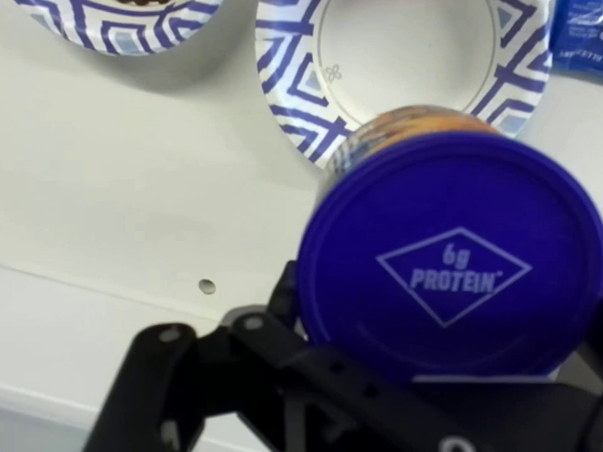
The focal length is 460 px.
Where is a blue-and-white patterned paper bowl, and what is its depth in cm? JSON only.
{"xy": [359, 57], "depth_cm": 26.6}
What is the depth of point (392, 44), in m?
0.261
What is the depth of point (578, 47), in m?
0.238
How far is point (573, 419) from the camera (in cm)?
8.5
